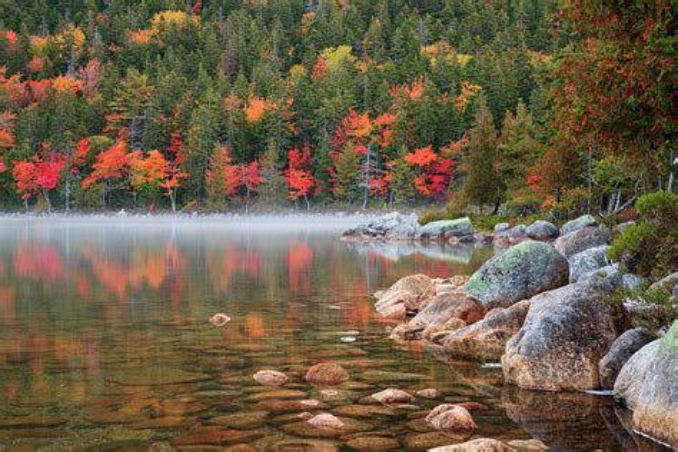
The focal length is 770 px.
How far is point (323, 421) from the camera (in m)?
7.71
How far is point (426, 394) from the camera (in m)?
9.02
